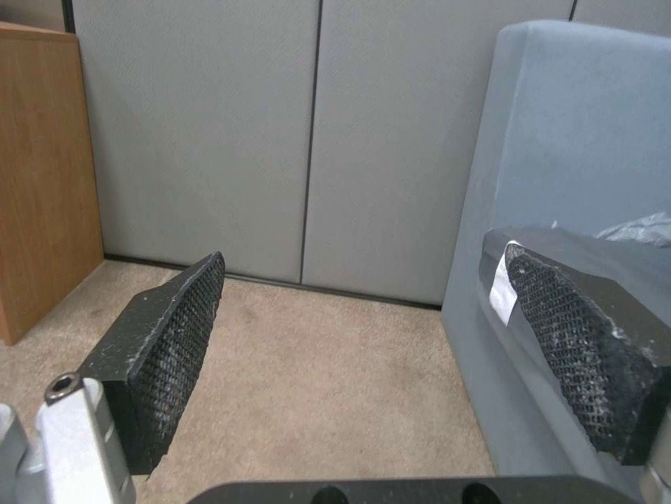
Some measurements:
What's the depth to the spot at (x=404, y=96) in centimeters? Number only. Answer: 82.1
How far is the spot at (x=263, y=36) away from the spot at (x=570, y=54) in centimeters? Number only. Answer: 64.3
For this image, is the spot at (x=17, y=103) less than 100 centimetres away from the camera? Answer: yes
